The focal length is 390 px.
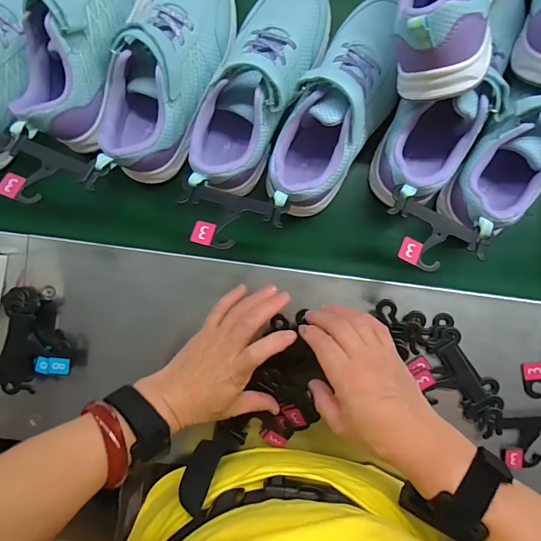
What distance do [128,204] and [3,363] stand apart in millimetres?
224

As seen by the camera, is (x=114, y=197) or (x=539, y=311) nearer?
(x=539, y=311)

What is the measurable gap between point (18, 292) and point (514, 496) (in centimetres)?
50.6

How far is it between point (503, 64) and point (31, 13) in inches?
17.96

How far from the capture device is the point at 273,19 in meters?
0.388

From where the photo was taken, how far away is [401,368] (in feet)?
1.066

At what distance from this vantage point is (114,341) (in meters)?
0.468

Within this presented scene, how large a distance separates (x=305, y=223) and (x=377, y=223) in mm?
84

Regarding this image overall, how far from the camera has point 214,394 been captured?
0.348m

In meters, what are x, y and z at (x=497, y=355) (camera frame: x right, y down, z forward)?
(0.247, 0.092, 0.413)

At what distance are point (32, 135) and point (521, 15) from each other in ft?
1.653

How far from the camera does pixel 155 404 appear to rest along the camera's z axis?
34.2 centimetres

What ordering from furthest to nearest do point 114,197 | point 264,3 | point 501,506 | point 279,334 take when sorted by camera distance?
point 114,197
point 264,3
point 279,334
point 501,506

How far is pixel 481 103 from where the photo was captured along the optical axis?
13.67 inches

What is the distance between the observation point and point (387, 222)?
441mm

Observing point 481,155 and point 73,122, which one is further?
point 73,122

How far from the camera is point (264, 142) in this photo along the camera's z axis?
396mm

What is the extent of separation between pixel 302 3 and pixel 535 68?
9.06 inches

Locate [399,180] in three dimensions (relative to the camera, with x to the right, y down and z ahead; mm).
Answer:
(126, -88, 372)

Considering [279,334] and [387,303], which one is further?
[387,303]

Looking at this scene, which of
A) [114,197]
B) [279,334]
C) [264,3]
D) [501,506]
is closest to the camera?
[501,506]

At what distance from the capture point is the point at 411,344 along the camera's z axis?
15.82 inches

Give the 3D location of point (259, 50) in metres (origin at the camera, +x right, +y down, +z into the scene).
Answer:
(-0.010, -0.216, 0.379)
